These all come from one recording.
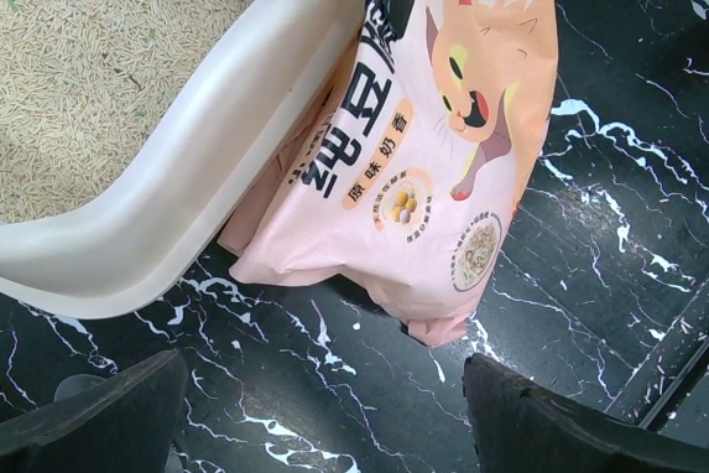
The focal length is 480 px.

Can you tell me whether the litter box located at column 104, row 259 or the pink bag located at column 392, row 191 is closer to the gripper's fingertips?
pink bag
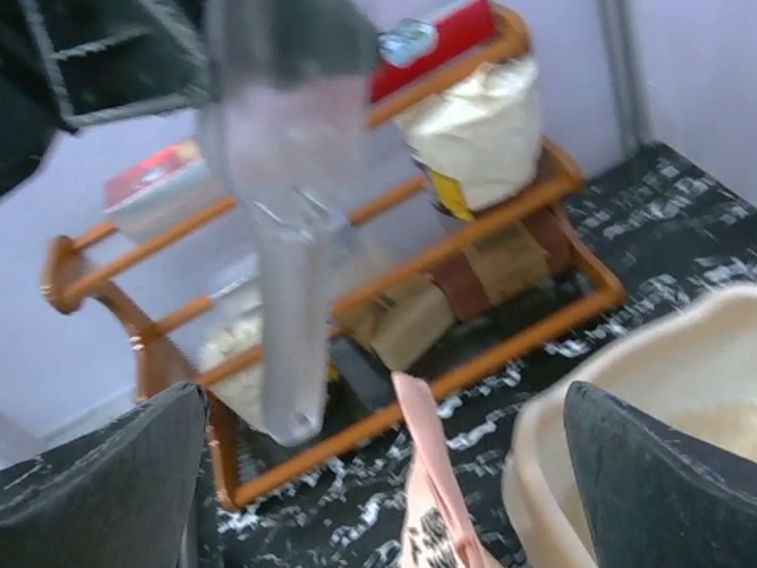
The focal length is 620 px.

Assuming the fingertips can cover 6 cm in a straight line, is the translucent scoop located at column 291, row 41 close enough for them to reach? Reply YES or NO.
NO
